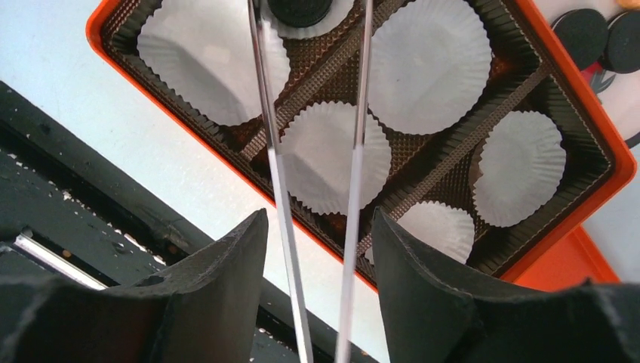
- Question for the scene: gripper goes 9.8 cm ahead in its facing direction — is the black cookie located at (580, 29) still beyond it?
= yes
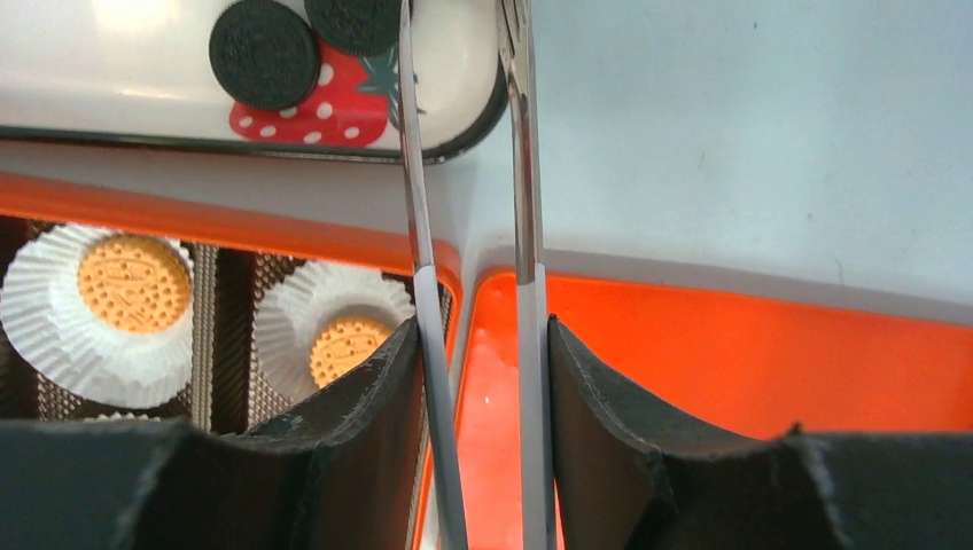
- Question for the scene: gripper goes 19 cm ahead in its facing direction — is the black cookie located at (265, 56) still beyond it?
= no
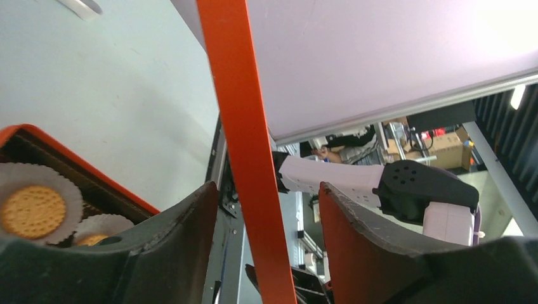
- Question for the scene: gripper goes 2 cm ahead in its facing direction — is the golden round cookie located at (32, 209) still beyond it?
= yes
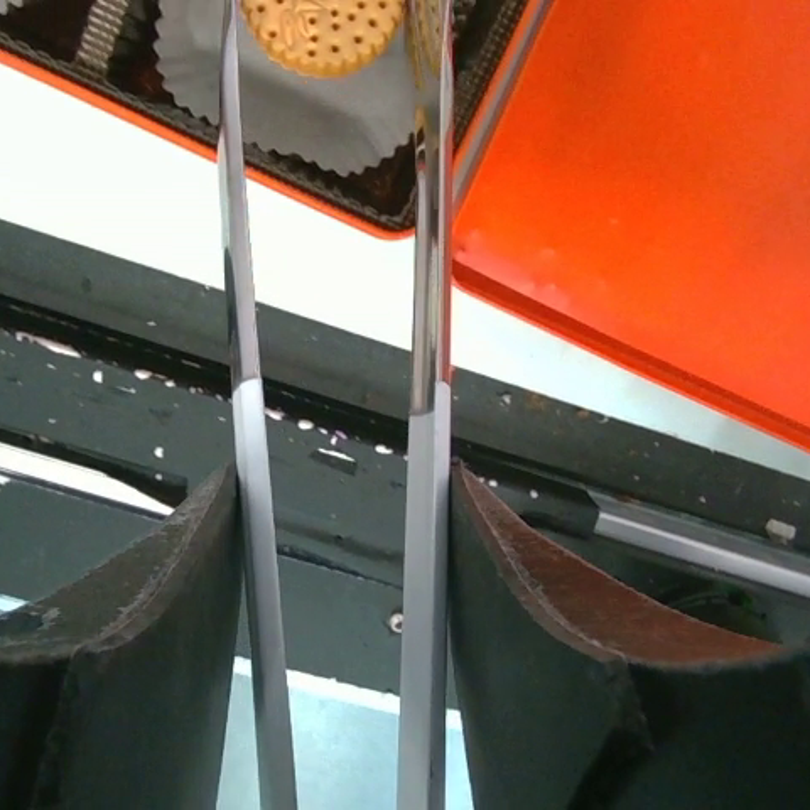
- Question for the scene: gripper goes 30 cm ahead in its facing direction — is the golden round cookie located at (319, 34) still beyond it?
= no
